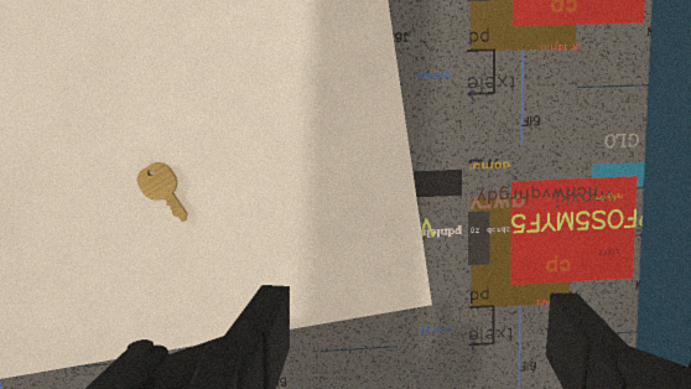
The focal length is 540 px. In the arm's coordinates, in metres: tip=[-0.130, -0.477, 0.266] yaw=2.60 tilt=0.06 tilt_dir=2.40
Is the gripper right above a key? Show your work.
Key: at (161, 187)
Where the gripper would land: (381, 156)
Error right in the image ≈ -0.140 m
Error up in the image ≈ -0.023 m
Image right, in the arm's axes = (cos(yaw), sin(yaw)) = (cos(2.60), sin(2.60)) = (-0.857, 0.516)
Image up, in the arm's axes = (-sin(yaw), cos(yaw)) = (-0.516, -0.857)
Move = error right * image right + error up * image up = -0.140 * (-0.857, 0.516) + (-0.023) * (-0.516, -0.857) = (0.132, -0.053) m
Target = tip + move = (-0.130, -0.477) + (0.132, -0.053) = (0.002, -0.530) m
Distance to move = sqrt(0.132^2 + (-0.053)^2) = 0.142 m
Lined up (within 0.02 m)? 0.142 >= 0.02, so no
